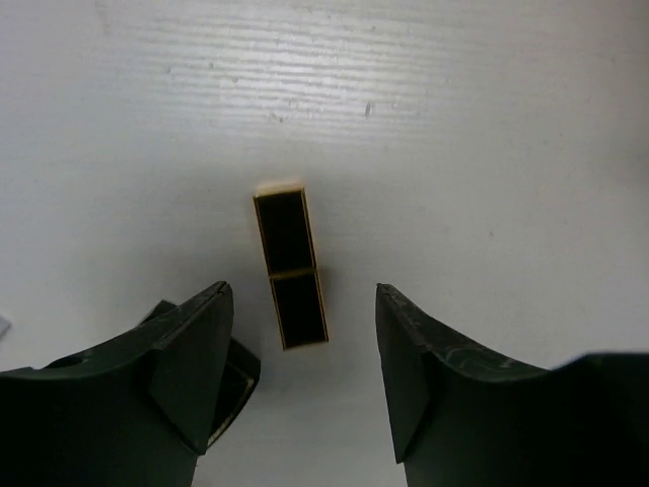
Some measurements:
[INFO] the point at x=621, y=135 or the point at x=93, y=92 farther away: point at x=621, y=135
[INFO] lens-to-point at x=504, y=120 distance (cm): 19.0
[INFO] farther from viewpoint the point at x=596, y=359 vs the point at x=525, y=180: point at x=525, y=180
[INFO] distance camera to the point at x=209, y=251 (cm): 19.3
[INFO] true distance the point at x=525, y=180 to the point at x=504, y=120 (cm): 3.2
[INFO] direct distance the point at x=209, y=251–the point at x=93, y=92 (cm): 8.5
[INFO] 3D dist the point at x=596, y=359 to the point at x=325, y=471 (cm): 23.2
